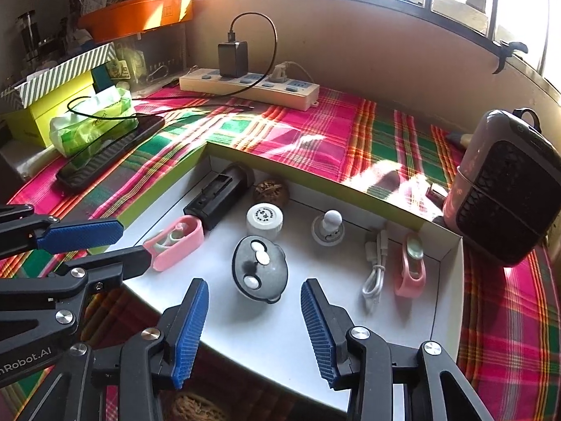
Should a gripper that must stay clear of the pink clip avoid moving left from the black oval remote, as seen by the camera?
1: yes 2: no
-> 1: yes
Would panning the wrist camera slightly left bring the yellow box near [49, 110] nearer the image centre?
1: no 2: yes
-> 2: yes
